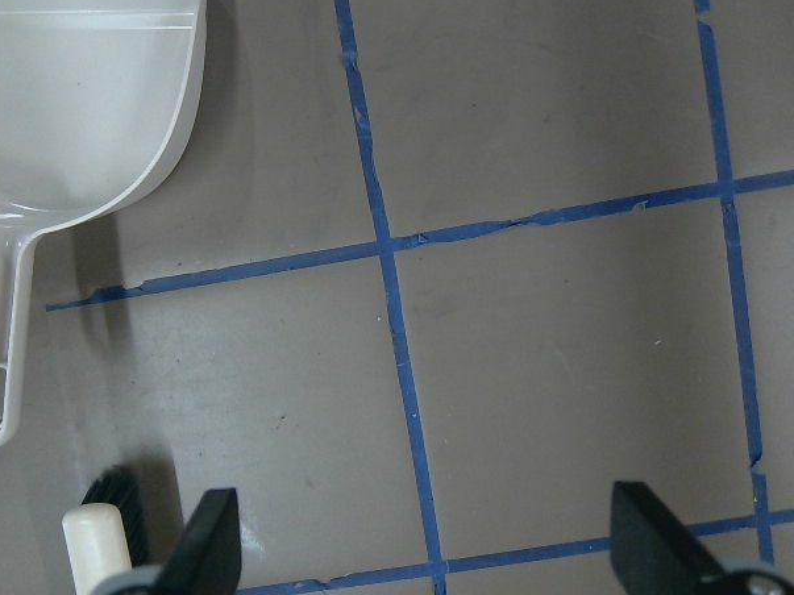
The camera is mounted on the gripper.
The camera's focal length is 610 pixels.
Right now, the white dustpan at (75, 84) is 39.7 cm from the gripper tips.
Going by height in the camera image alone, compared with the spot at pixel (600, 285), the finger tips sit lower.
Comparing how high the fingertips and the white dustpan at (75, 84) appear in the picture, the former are lower.
